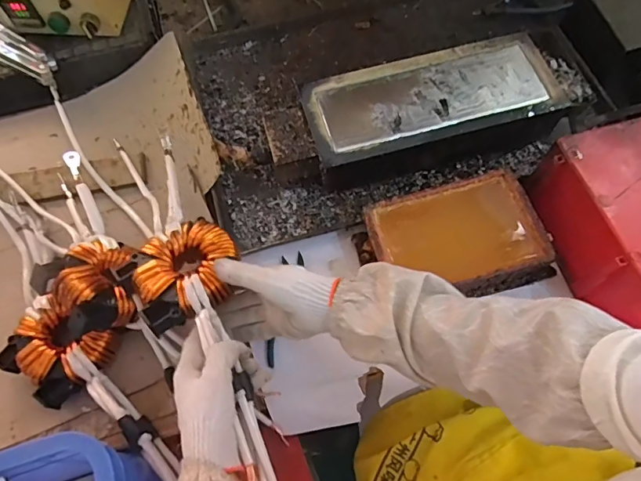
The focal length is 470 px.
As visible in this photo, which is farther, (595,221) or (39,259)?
(39,259)

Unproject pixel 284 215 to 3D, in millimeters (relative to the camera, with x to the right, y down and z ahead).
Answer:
(-50, -34, 653)

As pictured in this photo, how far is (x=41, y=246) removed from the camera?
637 millimetres

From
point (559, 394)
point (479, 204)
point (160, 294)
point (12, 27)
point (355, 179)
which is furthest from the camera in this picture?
point (12, 27)

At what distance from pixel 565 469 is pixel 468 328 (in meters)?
0.226

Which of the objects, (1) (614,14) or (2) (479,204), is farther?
(1) (614,14)

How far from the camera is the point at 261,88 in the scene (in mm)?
750

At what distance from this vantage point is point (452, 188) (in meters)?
0.597

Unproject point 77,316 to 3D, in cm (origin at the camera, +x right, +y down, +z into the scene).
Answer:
(-26.9, 8.4, 52.1)

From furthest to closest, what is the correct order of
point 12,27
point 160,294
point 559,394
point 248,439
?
point 12,27, point 160,294, point 248,439, point 559,394

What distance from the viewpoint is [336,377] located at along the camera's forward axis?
1.876 feet

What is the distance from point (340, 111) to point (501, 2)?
0.399m

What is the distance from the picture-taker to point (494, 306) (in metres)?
0.386

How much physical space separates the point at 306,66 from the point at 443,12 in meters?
0.260

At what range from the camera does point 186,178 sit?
67.3cm

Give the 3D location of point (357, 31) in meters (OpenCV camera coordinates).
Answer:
(0.063, -0.352, 0.789)

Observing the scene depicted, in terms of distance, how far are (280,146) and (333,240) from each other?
142 millimetres

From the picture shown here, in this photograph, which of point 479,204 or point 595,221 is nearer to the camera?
point 595,221

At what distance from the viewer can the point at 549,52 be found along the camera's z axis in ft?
2.256

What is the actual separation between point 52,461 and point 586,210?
619 mm

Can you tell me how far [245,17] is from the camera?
83.4 cm

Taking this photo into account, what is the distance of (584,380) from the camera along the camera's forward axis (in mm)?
313

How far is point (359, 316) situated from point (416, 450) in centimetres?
23.1
